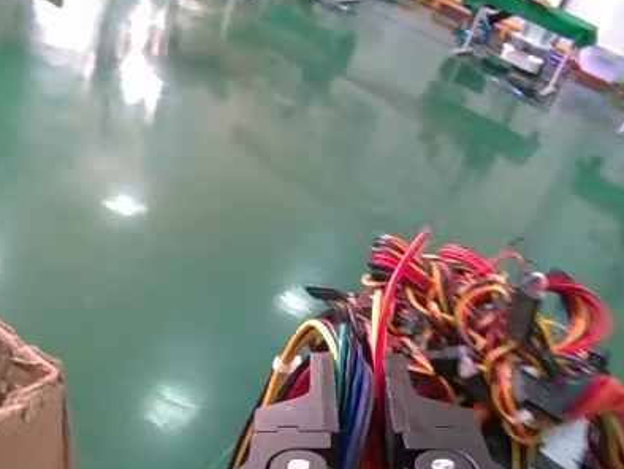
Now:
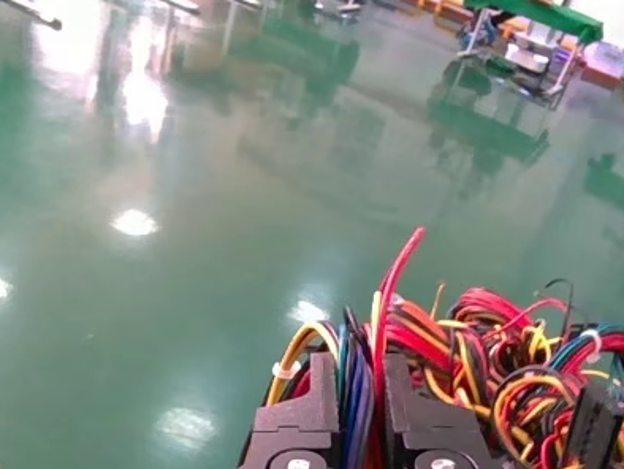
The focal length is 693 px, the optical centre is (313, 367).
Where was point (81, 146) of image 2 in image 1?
[78, 123]
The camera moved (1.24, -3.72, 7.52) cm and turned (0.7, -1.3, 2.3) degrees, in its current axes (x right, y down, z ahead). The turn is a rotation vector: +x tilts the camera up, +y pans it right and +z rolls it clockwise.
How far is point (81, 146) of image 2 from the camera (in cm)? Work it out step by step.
Same point in image 1: (78, 123)
Lens distortion: small
With the camera's turn undone = (78, 123) rotated by (-0.7, 1.3, -2.3) degrees = (87, 143)
Shift in x = 87 - 81 = 6 px, too small to triangulate
Depth by eye: about 251.7 cm
